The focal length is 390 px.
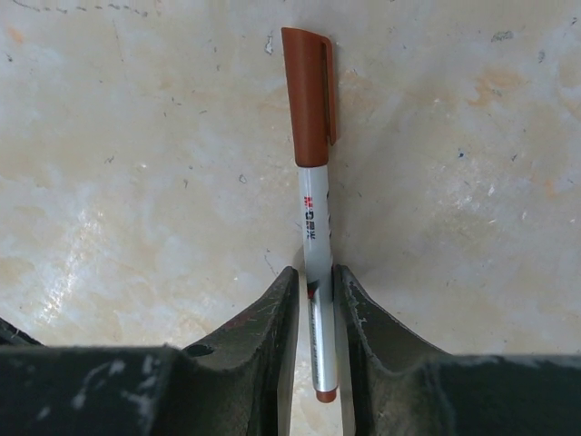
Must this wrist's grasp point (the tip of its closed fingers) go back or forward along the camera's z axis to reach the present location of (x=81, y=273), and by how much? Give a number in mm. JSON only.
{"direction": "forward", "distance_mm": 31}

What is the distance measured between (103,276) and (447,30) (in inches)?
6.48

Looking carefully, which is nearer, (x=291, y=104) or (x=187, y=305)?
(x=291, y=104)

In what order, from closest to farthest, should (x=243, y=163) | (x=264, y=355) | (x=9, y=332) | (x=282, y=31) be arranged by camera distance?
(x=264, y=355), (x=282, y=31), (x=243, y=163), (x=9, y=332)

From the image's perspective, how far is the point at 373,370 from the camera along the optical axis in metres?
0.060

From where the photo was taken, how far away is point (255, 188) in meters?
0.146

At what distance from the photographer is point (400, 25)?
11.6cm

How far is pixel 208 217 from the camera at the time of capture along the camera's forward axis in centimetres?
15.5

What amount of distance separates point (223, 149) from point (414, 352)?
9.9 centimetres

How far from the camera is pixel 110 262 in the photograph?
17.4 cm

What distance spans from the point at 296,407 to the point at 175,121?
5.23 inches

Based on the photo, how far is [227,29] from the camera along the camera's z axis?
12.9 centimetres

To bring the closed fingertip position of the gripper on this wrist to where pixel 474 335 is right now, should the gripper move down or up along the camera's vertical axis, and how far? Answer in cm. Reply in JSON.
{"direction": "down", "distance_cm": 2.4}

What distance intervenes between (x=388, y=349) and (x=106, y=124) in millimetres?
130

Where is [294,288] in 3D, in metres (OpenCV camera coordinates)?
(0.002, 0.024, 0.134)

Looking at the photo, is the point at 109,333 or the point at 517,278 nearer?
the point at 517,278

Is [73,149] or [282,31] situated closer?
[282,31]

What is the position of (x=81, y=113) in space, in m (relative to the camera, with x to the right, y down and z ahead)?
(-0.077, -0.039, 0.153)

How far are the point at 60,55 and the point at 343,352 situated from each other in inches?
5.56

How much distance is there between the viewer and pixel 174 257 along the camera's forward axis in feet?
0.542

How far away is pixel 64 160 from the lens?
0.530 feet

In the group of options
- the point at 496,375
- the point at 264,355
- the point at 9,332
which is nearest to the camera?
the point at 496,375

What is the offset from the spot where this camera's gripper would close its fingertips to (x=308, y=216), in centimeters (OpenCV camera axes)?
(-0.4, -2.2, -1.2)

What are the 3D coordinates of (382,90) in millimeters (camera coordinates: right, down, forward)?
(30, -41, 124)

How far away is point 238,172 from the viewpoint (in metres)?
0.146

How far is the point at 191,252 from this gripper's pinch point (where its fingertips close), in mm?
53

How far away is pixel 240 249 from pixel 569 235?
4.69 inches
